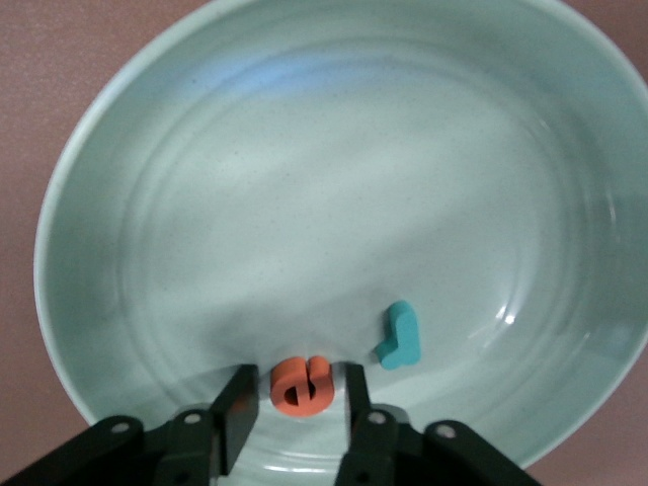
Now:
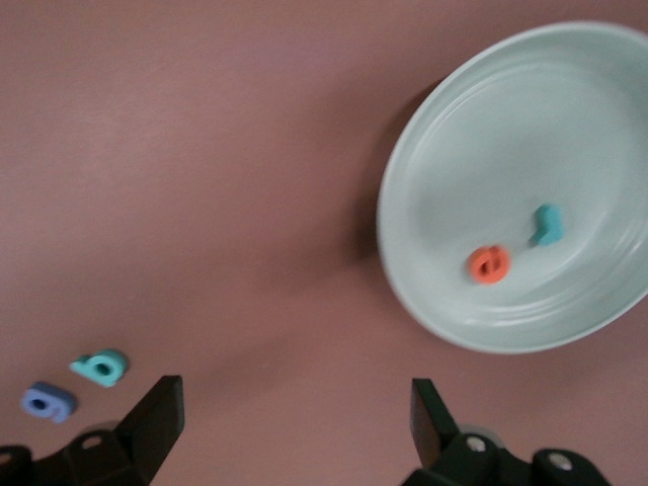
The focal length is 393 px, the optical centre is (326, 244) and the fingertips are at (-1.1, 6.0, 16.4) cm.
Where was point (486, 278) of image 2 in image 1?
[296, 409]
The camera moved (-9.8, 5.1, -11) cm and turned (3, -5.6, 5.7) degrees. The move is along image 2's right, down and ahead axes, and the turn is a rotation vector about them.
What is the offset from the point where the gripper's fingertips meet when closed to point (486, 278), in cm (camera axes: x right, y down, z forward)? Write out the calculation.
Match in image 1: (296, 409)
Lens distortion: small
With the camera's turn undone = (296, 409) rotated by (-3, 5.6, -5.7) degrees = (352, 434)
Parallax in y = 434 - 278 = 156 px
Pixels from centre = 434 - 244 = 190 px
Depth = (focal length · move down - pixels from centre · move ahead) / parallax = (393 · 5.1 - 190 · (-11)) / 156 = (2004.3 - (-2090)) / 156 = 4094.3 / 156 = 26.2 cm
Right of the camera = (x - centre x) · depth / focal length = (486 - 326) · 26.2 / 393 = 10.7 cm
Down from the camera = (y - centre y) · depth / focal length = (278 - 244) · 26.2 / 393 = 2.3 cm
From the fingertips = (right, down, depth) - fingertips = (10.7, 2.3, 26.2) - (-1.1, 6.0, 16.4) = (11.8, -3.7, 9.8) cm
Is that point where the fingertips would close? no
